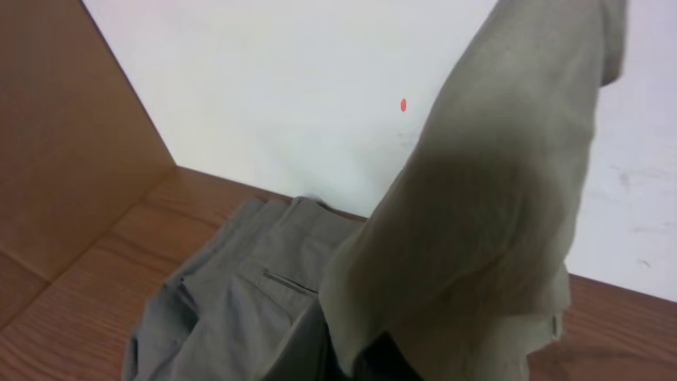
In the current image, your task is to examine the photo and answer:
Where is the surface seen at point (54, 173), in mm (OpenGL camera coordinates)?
(-315, 20, -374)

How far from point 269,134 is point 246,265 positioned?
15.0 cm

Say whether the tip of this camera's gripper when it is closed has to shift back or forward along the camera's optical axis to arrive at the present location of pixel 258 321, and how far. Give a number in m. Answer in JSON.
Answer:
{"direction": "forward", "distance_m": 0.199}

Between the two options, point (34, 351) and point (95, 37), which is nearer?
point (34, 351)

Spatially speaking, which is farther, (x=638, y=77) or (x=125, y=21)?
(x=125, y=21)

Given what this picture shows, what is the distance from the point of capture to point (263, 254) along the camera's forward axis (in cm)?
34.6

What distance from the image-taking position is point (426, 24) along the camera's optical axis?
245 mm

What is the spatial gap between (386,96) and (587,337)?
0.29 metres

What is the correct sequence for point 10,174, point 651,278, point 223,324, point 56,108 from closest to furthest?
point 223,324, point 651,278, point 10,174, point 56,108

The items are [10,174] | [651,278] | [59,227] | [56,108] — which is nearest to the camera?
[651,278]

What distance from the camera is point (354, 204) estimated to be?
0.42 m

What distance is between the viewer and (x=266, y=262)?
33.6 cm

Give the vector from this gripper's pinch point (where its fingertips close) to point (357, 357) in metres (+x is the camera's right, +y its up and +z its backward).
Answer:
(0.004, 0.002, 0.029)

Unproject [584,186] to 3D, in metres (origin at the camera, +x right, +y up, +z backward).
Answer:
(0.197, 0.004, -0.275)

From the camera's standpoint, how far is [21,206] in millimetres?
353

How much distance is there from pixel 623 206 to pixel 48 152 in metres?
0.55

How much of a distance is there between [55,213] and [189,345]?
0.794 feet

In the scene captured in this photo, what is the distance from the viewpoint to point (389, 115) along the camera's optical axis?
0.31 metres

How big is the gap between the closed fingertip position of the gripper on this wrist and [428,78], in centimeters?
22.6

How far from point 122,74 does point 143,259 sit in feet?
0.75

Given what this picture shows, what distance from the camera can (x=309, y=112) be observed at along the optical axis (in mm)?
349

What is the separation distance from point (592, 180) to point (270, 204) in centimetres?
32.8

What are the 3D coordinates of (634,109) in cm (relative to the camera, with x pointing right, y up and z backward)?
(19.3, 5.4, -22.4)

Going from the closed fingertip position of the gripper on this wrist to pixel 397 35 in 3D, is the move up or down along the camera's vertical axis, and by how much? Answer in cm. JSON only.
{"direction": "up", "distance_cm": 15.2}

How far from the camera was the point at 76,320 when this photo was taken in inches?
14.29

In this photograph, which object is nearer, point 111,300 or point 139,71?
point 111,300

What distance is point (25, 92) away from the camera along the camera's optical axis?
33.6 cm
